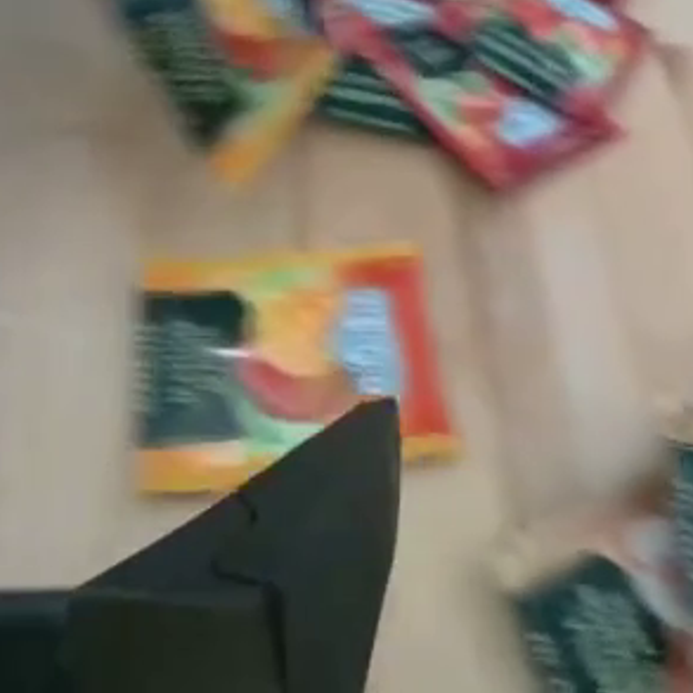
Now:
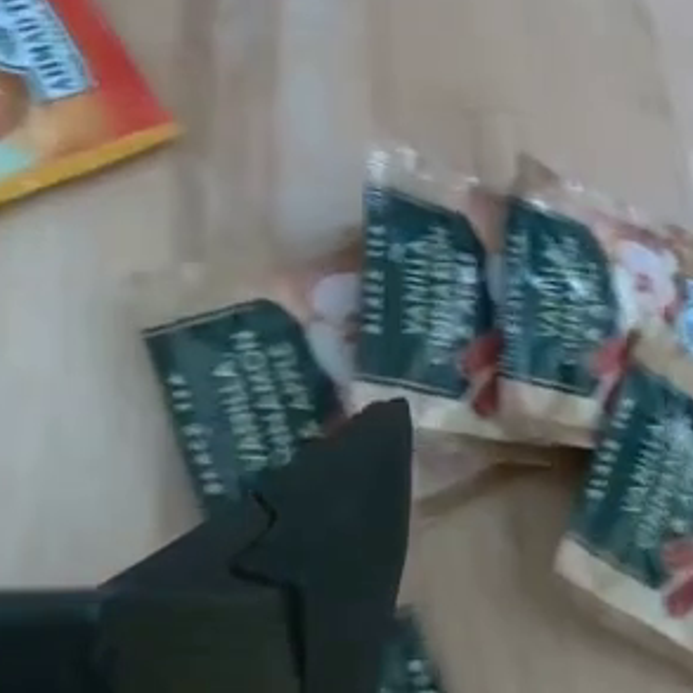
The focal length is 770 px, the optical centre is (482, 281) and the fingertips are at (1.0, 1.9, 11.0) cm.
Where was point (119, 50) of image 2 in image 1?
[426, 356]
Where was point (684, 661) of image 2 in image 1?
out of view
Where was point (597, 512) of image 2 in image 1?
out of view
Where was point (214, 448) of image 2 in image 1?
out of view
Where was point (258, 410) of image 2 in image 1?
[607, 657]
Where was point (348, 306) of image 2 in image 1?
[661, 550]
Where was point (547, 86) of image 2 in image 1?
out of view
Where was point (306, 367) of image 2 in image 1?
[638, 612]
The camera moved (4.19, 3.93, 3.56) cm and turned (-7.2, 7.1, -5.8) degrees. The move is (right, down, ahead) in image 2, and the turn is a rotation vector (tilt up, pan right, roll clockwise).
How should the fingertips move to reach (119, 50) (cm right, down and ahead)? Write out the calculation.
Match in image 1: (426, 356)
Lens distortion: small
Without the rotation = (426, 356) rotated by (7.2, -7.1, 5.8) degrees = (327, 248)
Shift in x = 327 - 119 = 208 px
Pixels from centre = 327 - 482 = -155 px
Depth = (focal length * move right - pixels from centre * move ahead) / shift = (770 * 4.19 - (-155) * 3.56) / 208 = (3226.3 - (-551.8)) / 208 = 3778.1 / 208 = 18.2 cm
Right of the camera = (x - centre x) * depth / focal length = (119 - 482) * 18.2 / 770 = -8.6 cm
Down from the camera = (y - centre y) * depth / focal length = (50 - 281) * 18.2 / 770 = -5.5 cm
From the fingertips = (right, down, depth) - fingertips = (-8.6, -5.5, 18.2) - (1.0, 1.9, 11.0) = (-9.6, -7.4, 7.2) cm
Between the fingers? no
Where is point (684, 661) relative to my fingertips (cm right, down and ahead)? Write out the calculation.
Match in image 1: out of view, so can't triangulate
Estimated depth: about 15.7 cm
Right of the camera = (x - centre x) * depth / focal length = (684 - 482) * 15.7 / 770 = 4.1 cm
Down from the camera = (y - centre y) * depth / focal length = (661 - 281) * 15.7 / 770 = 7.7 cm
From the fingertips = (right, down, depth) - fingertips = (4.1, 7.7, 15.7) - (1.0, 1.9, 11.0) = (3.1, 5.8, 4.7) cm
Between the fingers? no
